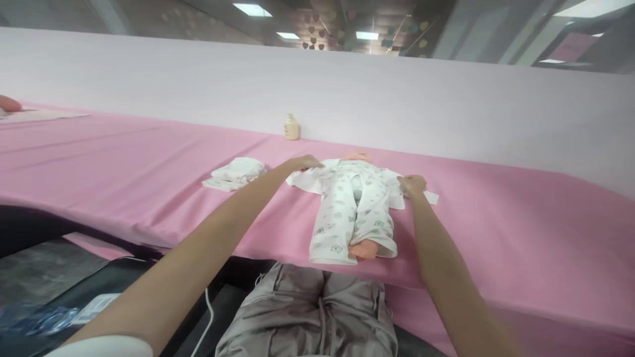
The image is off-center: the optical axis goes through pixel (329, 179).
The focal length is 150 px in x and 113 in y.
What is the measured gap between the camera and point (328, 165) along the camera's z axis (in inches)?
19.92

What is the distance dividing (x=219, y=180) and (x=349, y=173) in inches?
14.90

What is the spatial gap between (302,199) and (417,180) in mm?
333

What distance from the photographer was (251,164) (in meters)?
0.50

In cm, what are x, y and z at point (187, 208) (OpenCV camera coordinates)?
(-34.9, 9.4, 38.0)

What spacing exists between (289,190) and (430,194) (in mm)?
451

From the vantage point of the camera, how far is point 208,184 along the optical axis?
0.45 metres

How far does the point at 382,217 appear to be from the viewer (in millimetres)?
325

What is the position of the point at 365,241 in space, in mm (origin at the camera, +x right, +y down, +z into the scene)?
(70, 161, 303)

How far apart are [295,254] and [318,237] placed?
0.217ft

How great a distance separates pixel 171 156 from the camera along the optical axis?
0.58m

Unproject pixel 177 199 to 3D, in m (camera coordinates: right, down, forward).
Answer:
(-0.383, 0.067, 0.388)

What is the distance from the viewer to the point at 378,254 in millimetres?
300

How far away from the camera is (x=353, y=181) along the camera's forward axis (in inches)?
16.23

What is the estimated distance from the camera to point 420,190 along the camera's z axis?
40.5 cm

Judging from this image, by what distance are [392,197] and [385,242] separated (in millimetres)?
229

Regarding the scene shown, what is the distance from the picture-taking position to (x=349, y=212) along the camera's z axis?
34.5cm

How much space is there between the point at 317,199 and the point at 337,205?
102 mm
